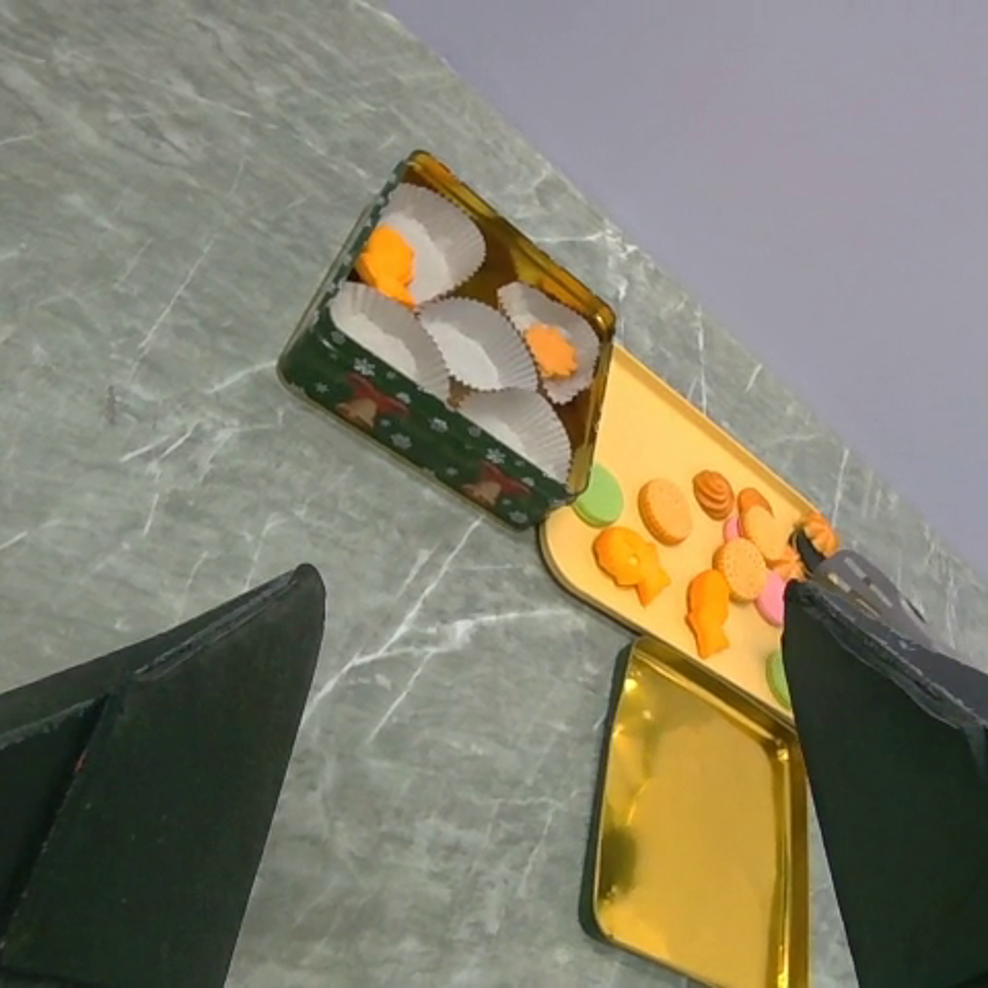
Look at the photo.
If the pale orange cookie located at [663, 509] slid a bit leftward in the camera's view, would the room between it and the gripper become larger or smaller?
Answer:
smaller
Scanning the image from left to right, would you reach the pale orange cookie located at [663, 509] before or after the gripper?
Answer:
after
